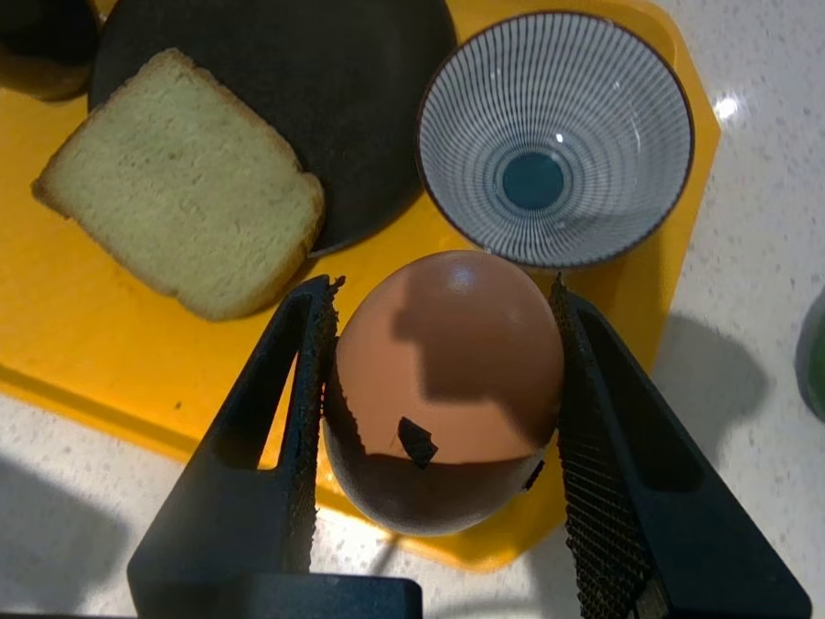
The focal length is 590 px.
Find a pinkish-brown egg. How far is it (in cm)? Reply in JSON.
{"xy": [447, 390], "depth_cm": 9.5}
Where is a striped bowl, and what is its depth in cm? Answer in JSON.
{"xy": [553, 137], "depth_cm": 28.0}
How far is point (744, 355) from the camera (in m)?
0.280
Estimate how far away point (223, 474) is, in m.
0.078
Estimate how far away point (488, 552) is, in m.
0.272
